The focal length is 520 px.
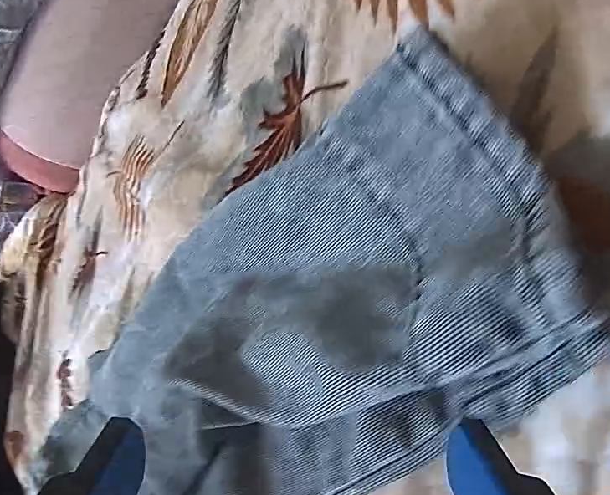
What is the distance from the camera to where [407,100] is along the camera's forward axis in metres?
0.20

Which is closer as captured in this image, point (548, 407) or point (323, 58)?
point (548, 407)

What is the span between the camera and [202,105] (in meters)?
0.43

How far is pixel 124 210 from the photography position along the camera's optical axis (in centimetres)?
53.9

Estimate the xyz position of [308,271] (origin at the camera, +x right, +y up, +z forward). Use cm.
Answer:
(0.2, -1.1, 24.0)

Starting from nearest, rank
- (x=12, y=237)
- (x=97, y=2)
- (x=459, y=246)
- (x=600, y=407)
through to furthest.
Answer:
(x=600, y=407) → (x=459, y=246) → (x=97, y=2) → (x=12, y=237)

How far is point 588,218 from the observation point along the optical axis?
0.16 metres

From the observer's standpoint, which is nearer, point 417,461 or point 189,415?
point 417,461

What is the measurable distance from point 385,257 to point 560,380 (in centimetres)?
8.8

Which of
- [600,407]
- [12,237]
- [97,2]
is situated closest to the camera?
[600,407]

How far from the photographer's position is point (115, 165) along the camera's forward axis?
1.933 feet

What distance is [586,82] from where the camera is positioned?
16.9cm

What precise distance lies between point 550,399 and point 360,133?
132 millimetres

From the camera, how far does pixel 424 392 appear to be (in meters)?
0.18

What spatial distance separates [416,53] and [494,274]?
104 mm

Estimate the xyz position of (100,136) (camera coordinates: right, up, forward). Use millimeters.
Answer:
(-301, 169, 710)

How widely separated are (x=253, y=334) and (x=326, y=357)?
4.9cm

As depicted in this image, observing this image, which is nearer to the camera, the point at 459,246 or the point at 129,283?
the point at 459,246

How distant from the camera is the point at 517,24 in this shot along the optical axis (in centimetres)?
20.2

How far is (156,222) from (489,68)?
11.69 inches

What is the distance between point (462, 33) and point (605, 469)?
0.20m

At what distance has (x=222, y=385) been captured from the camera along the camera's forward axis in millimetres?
250

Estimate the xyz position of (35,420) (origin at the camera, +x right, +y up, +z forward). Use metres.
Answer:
(-0.381, -0.239, 0.625)
